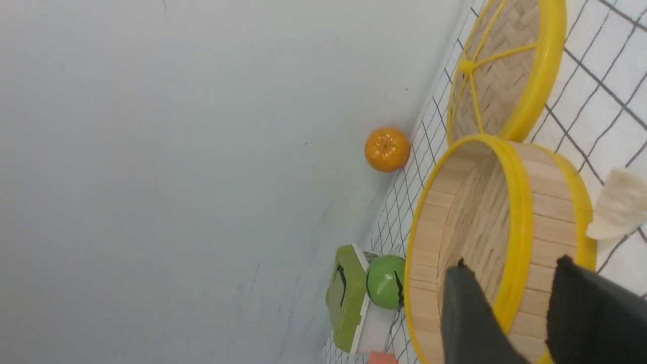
depth to the spot at pixel 362,276 - 71.1cm
the spot at pixel 318,257 observed depth - 104.2cm
the spot at pixel 268,339 depth (from camera) - 120.9cm
the spot at pixel 376,78 vs the spot at pixel 511,236 closest - the spot at pixel 511,236
range to the spot at pixel 235,298 - 110.4cm
